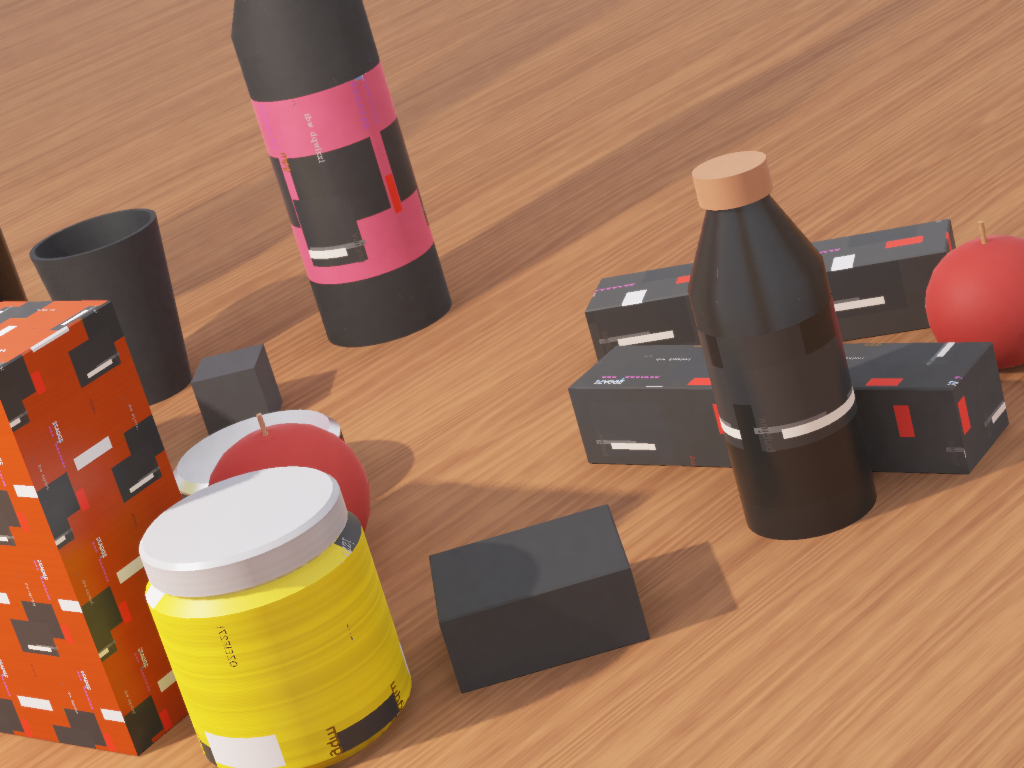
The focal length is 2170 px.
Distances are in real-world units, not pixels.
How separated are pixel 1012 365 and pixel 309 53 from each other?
42.9cm

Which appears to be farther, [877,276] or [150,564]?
[877,276]

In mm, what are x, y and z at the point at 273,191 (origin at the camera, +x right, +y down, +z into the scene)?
(-178, -143, 1616)

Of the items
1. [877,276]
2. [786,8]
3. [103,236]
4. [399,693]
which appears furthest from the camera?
[786,8]

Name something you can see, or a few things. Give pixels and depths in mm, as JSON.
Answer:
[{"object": "box", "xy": [891, 384], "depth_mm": 904}, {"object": "bottle", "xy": [775, 358], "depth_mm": 856}]

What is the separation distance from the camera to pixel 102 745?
2.881 ft

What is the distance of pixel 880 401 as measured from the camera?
2.975ft

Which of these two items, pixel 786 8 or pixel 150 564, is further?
pixel 786 8

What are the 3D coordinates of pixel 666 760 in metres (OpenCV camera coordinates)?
(0.054, 0.132, 0.763)

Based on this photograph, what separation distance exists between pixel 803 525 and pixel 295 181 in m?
0.443

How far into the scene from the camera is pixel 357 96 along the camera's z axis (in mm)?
1197

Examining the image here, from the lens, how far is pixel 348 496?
95.4 centimetres

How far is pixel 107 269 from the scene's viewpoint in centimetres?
121.0

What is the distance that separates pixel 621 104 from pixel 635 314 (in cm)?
52.5

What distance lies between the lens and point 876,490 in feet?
2.984

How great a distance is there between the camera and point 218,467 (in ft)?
3.161

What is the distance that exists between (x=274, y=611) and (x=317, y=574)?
0.021 metres

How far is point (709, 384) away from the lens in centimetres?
95.6
